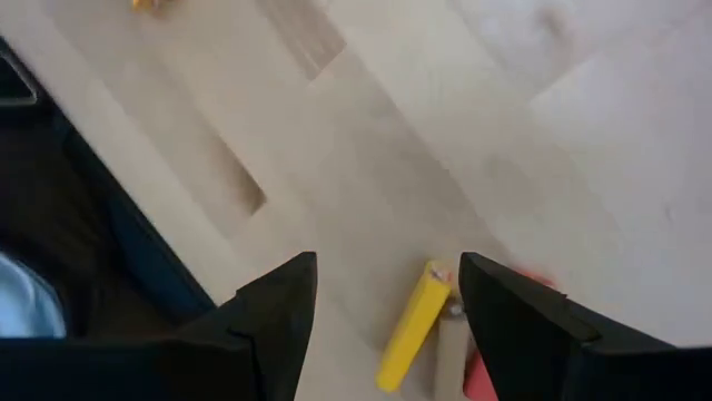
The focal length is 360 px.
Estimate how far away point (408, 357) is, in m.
0.196
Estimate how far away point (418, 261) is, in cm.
20.1
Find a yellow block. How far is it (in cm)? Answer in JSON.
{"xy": [414, 326], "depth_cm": 18.8}
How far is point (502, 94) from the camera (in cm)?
16.6
